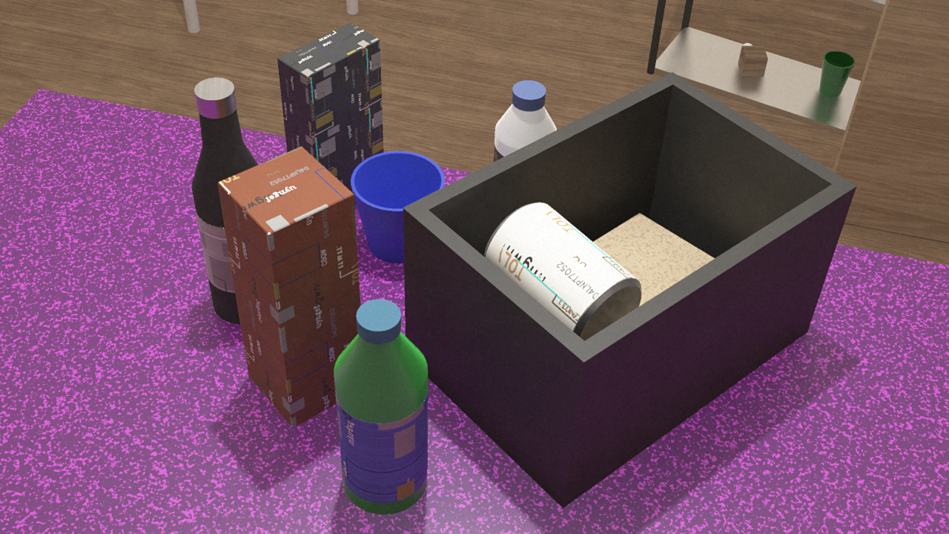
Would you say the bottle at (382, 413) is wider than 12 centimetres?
nope
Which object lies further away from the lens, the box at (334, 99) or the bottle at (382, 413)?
the box
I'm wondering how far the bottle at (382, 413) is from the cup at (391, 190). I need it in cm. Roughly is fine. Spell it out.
thirty-five centimetres
